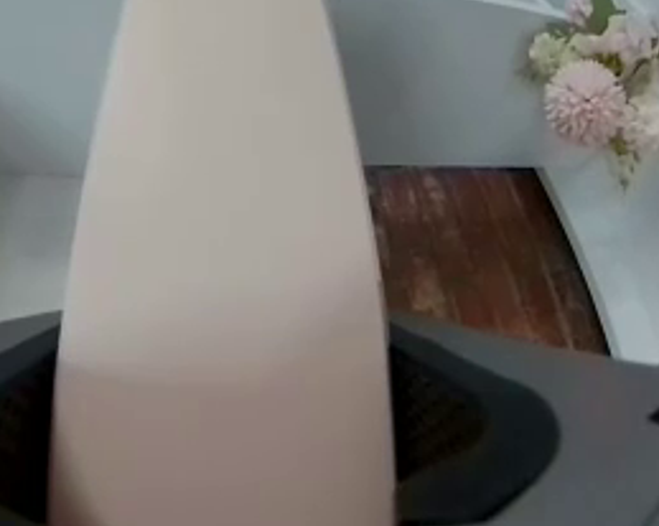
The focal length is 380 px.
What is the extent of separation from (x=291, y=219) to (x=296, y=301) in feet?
0.06

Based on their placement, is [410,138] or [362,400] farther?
[410,138]

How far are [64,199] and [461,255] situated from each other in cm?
50.3

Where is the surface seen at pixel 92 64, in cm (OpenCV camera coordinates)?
(-17.8, -14.2, 22.6)

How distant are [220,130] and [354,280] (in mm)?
48

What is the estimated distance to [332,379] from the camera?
85 mm

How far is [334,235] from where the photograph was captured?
9.2 centimetres

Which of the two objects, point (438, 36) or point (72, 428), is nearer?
point (72, 428)

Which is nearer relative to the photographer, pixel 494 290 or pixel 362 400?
pixel 362 400

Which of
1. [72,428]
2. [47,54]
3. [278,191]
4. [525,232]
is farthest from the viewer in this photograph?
[525,232]

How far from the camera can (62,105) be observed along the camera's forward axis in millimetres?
256

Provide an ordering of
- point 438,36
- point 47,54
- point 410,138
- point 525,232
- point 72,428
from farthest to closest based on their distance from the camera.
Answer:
point 525,232, point 410,138, point 438,36, point 47,54, point 72,428

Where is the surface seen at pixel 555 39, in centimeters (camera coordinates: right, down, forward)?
(20.4, -16.9, 28.3)

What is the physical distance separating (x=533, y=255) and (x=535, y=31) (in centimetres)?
35.9

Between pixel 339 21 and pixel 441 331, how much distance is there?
0.843 feet

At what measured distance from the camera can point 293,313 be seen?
0.09 m

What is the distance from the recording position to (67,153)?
0.31 m

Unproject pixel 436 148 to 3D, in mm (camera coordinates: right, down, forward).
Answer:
(131, -129, 457)

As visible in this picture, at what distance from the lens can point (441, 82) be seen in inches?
13.81

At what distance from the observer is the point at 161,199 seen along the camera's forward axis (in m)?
0.08

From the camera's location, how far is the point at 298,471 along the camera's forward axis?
0.261 ft

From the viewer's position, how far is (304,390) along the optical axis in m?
0.08

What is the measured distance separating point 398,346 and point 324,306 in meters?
0.02
